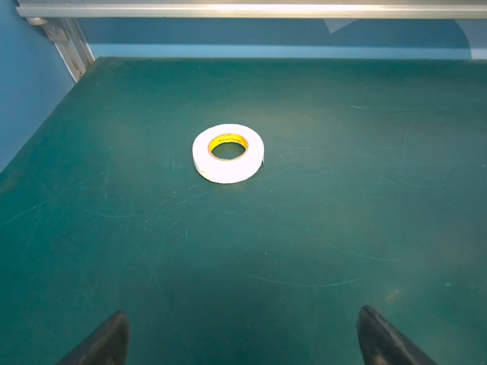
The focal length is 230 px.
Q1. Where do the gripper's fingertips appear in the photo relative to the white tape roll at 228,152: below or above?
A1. below

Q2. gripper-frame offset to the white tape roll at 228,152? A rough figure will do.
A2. 0 inches to the left, 0 inches up, 7 inches forward

